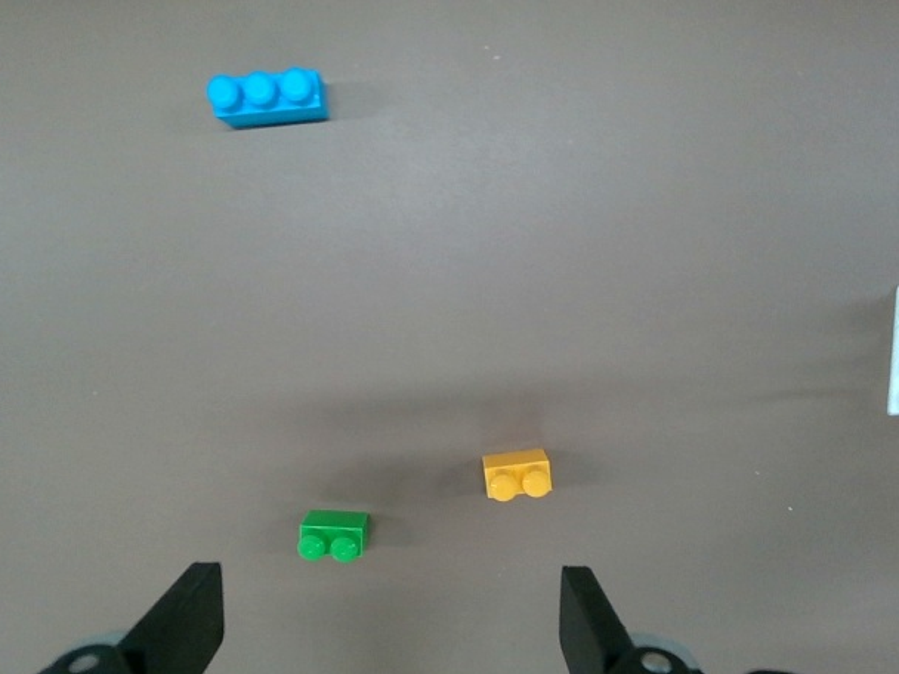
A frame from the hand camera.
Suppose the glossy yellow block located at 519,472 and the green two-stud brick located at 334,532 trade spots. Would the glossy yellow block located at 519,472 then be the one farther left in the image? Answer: yes
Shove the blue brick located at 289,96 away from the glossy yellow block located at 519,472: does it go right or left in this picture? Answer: left
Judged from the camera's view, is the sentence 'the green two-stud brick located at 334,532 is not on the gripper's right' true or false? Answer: true
